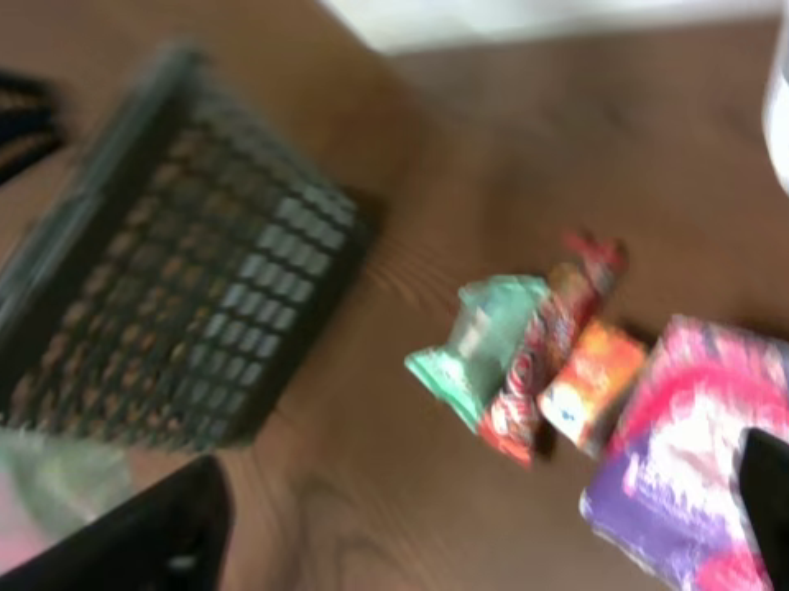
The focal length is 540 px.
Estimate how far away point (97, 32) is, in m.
0.81
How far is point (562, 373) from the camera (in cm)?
35.7
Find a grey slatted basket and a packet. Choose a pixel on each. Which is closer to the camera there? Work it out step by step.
Grey slatted basket: at (148, 320), depth: about 50.2 cm
Packet: at (459, 368), depth: about 41.0 cm
Depths: 41.0 < 50.2
Answer: packet
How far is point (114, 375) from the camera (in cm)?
49.3
